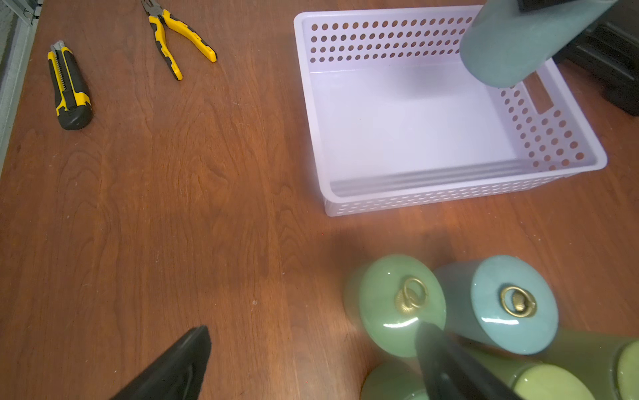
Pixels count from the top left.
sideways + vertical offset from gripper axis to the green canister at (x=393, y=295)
The in-plane displacement from the gripper axis to the green canister at (x=393, y=295) amounts to 6.7 cm to the right and 6.2 cm down.
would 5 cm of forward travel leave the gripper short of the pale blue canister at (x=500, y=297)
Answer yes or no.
yes
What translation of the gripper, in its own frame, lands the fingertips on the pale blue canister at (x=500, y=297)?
Move 16.2 cm to the right, 6.8 cm down and 7.7 cm forward.
